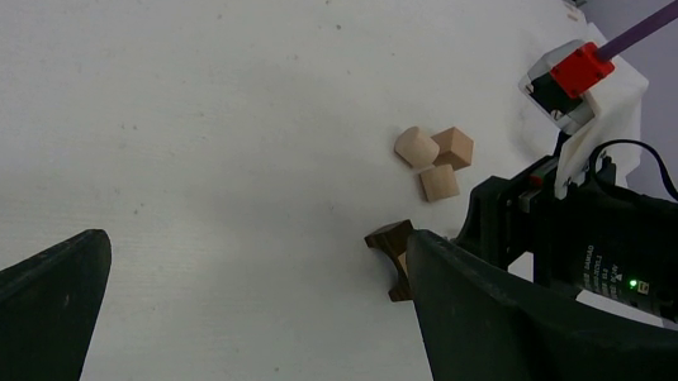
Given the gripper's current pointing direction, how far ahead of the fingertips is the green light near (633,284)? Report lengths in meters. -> 0.051m
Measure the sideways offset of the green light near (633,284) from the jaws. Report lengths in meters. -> 0.196m right
